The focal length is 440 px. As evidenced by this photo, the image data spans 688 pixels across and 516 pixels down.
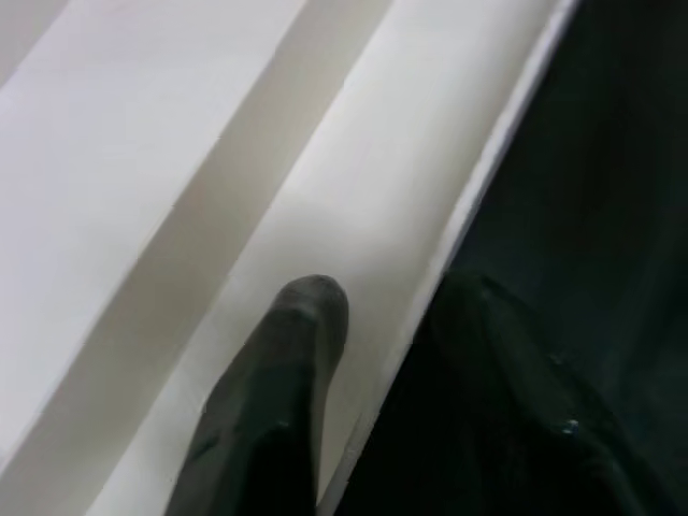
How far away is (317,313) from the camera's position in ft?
0.252

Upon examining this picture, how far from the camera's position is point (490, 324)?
0.070 meters

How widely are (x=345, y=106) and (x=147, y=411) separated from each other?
0.113m

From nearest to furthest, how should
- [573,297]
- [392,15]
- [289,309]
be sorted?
[289,309]
[573,297]
[392,15]

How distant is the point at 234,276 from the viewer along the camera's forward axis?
13.2 cm

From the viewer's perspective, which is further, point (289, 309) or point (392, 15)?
point (392, 15)

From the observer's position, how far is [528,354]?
6.4 centimetres

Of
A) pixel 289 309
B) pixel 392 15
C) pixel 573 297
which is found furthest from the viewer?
pixel 392 15

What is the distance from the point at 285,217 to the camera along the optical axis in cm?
13.8

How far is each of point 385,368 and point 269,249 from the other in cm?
6.5

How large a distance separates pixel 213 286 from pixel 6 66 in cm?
14.1

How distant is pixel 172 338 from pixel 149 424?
26mm

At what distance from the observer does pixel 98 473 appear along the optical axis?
0.385 feet

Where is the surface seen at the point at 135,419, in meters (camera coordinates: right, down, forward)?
(-0.059, 0.046, 0.122)

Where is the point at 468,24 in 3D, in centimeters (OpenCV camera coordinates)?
(4.0, -7.7, 14.3)

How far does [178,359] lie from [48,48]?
0.150 m

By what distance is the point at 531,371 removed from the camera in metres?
0.062

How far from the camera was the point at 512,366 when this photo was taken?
6.3 centimetres

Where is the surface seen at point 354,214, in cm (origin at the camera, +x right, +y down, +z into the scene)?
(0.2, -1.3, 13.3)

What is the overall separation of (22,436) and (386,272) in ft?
0.308

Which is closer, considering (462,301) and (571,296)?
(462,301)

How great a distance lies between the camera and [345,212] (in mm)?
134

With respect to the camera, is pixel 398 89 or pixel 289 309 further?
pixel 398 89
